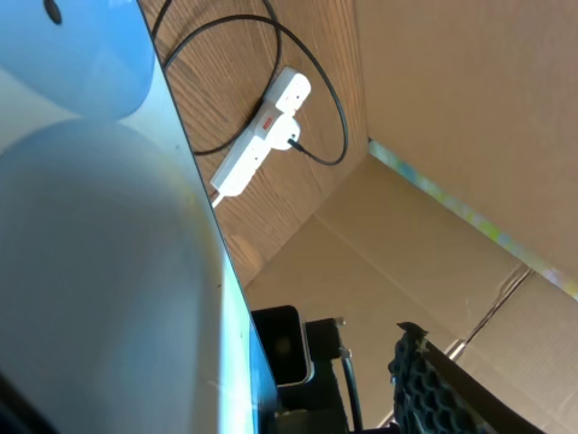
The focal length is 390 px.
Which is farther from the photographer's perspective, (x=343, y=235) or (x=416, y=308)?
(x=343, y=235)

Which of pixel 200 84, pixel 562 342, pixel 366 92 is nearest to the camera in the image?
pixel 200 84

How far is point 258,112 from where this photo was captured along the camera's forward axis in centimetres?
55.1

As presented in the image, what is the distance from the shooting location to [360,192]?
100.7 centimetres

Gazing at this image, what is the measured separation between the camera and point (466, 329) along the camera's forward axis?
2.813ft

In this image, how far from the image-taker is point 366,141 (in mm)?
951

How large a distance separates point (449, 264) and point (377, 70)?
47.7 centimetres

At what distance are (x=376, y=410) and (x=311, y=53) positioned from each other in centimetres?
72.7

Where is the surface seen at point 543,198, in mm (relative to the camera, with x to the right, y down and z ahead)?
(403, -30, 631)

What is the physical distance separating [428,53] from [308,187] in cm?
39.3

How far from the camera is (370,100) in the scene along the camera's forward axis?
2.596 ft

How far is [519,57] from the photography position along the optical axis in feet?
1.49

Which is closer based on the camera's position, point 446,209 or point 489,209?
point 489,209

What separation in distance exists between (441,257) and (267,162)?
1.613 feet

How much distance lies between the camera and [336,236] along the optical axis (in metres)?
0.98

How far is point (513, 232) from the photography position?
0.79m

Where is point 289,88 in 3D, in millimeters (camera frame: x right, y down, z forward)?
(0, -175, 536)
